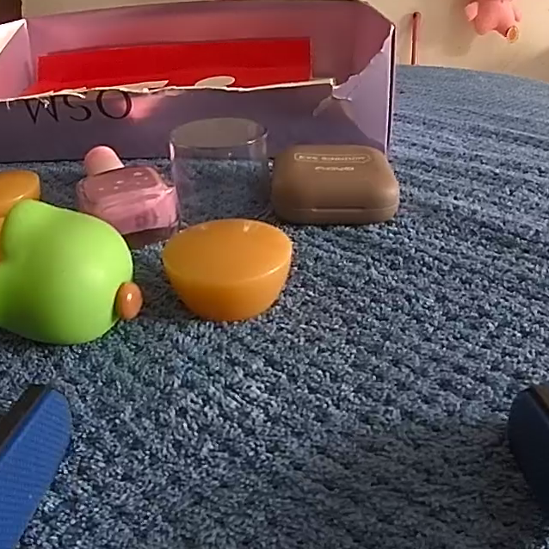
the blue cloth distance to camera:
8.6 cm
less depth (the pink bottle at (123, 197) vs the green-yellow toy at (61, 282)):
The green-yellow toy
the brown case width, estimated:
4.7 cm
